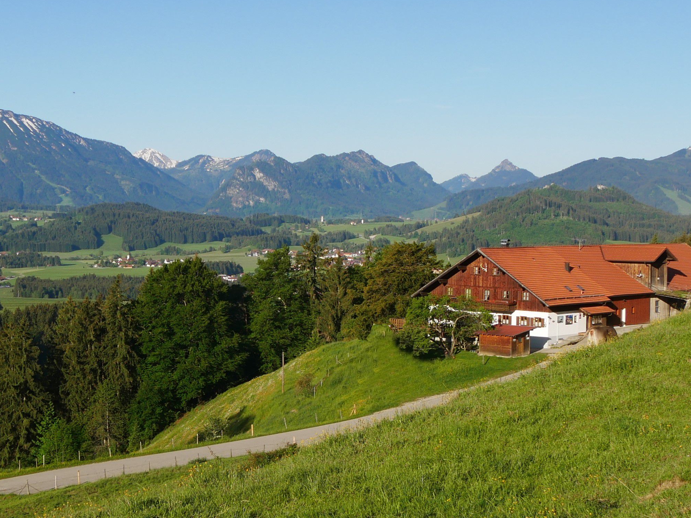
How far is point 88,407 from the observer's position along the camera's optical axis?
65.1m

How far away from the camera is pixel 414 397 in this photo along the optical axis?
42870 millimetres

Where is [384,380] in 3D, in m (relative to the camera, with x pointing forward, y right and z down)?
(48.23, 2.29, 8.09)

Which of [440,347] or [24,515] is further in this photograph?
[440,347]

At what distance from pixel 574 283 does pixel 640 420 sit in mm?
46164

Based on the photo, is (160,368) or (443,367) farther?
(160,368)

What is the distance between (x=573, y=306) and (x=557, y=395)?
127 feet

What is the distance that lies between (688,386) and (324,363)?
1508 inches

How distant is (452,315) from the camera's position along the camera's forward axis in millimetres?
50928

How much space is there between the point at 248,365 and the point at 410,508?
67.1 metres

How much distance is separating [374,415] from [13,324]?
47.3 meters

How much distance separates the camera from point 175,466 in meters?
26.8

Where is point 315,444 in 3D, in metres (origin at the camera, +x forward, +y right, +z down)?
(22.56, -1.03, 5.83)

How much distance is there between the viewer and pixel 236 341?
2786 inches

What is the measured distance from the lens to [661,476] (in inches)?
517

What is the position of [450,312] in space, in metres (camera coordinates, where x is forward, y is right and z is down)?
(50.76, 6.89, 3.72)

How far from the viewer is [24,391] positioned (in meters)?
63.4

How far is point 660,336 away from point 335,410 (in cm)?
2263

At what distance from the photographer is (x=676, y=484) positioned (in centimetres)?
1257

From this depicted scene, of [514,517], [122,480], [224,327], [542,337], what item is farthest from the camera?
[224,327]

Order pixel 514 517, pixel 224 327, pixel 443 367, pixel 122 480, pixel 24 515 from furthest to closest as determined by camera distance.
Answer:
pixel 224 327 → pixel 443 367 → pixel 122 480 → pixel 24 515 → pixel 514 517

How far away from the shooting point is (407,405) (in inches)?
1535

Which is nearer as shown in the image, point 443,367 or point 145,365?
point 443,367
